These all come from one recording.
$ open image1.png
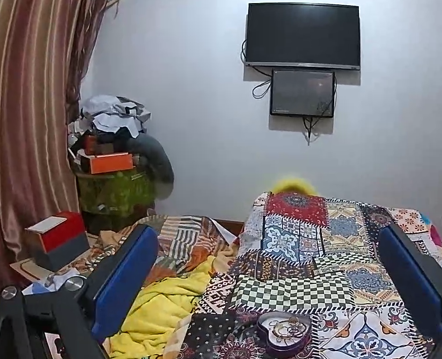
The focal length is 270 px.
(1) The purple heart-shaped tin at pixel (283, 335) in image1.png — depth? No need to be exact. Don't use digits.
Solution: forty-two centimetres
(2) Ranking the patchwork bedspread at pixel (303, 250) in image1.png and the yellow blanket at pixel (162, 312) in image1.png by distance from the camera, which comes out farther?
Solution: the patchwork bedspread
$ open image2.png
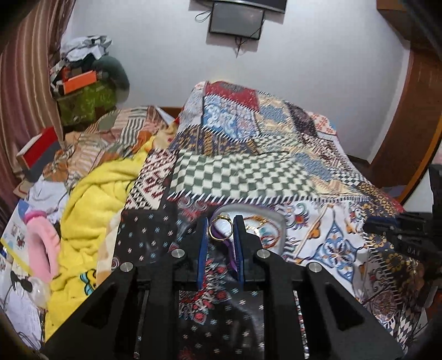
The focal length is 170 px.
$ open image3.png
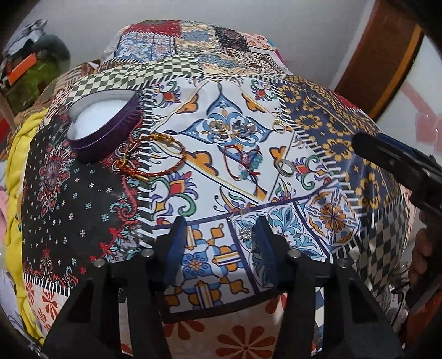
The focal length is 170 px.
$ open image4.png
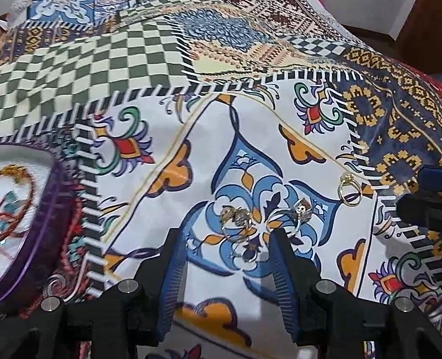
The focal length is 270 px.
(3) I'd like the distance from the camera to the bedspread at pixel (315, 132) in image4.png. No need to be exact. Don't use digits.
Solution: nineteen centimetres
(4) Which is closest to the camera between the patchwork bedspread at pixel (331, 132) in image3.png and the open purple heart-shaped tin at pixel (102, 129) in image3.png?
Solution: the open purple heart-shaped tin
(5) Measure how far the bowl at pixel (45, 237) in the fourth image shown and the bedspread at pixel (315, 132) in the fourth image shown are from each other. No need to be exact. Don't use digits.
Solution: nineteen centimetres
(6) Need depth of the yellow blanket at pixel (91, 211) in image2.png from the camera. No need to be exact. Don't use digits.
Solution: twenty-five centimetres
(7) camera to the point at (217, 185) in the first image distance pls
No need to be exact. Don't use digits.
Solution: one hundred ninety-one centimetres
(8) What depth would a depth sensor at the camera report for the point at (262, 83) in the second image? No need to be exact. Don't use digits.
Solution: one hundred twenty-eight centimetres
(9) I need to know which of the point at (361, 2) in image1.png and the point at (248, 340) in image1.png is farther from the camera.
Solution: the point at (361, 2) in image1.png
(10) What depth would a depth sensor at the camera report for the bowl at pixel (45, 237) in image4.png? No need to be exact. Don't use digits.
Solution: eleven centimetres
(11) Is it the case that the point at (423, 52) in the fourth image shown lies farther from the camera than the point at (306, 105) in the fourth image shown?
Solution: yep
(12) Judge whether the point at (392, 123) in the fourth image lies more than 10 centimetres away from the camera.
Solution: yep
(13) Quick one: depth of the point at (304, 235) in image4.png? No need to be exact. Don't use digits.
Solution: sixteen centimetres
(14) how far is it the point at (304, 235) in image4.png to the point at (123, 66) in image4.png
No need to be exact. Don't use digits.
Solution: seventeen centimetres
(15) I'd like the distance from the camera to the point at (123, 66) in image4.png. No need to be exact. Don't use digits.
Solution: eighteen centimetres
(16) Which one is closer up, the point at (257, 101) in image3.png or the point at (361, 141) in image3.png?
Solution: the point at (361, 141) in image3.png
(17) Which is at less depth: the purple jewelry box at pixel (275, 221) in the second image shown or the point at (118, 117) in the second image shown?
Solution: the purple jewelry box at pixel (275, 221) in the second image shown
